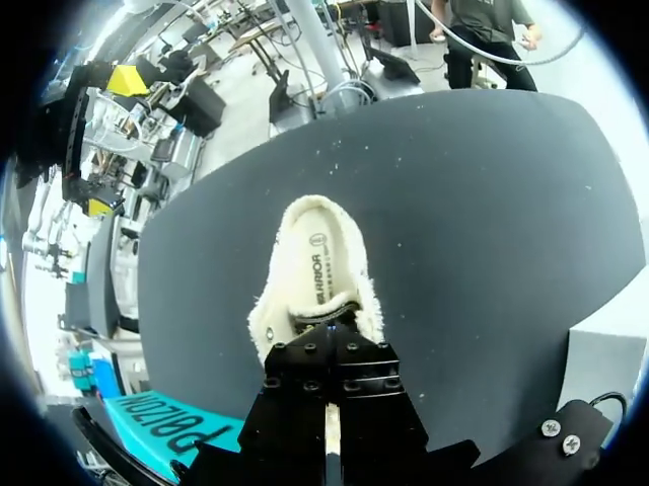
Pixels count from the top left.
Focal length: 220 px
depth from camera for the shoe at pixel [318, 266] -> ~20.1 cm
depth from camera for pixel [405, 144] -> ~22.5 cm
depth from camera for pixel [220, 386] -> ~23.9 cm
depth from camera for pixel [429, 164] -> ~21.1 cm
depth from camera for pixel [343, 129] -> ~25.6 cm
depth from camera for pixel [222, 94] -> ~185.9 cm
